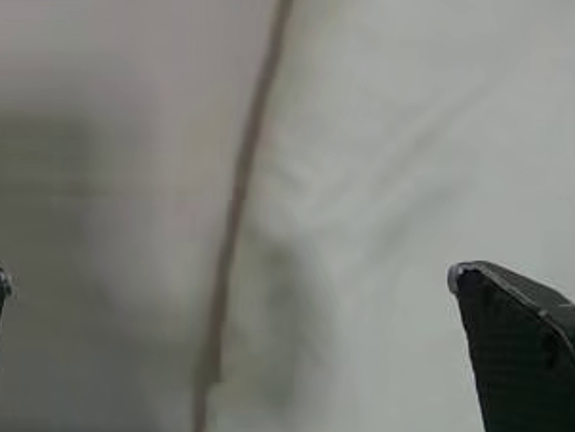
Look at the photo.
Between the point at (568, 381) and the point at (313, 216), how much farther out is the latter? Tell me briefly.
157 millimeters behind.

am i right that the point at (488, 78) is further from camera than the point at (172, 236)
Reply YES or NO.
YES

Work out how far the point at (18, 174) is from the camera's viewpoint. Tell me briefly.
223 millimeters.

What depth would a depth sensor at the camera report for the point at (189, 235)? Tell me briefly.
Approximately 236 millimeters.

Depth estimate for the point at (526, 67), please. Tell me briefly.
277 millimeters or so.

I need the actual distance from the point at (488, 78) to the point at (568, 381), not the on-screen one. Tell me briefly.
That's roughly 197 millimeters.

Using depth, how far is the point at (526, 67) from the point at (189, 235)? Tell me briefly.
Estimated: 131 millimeters.

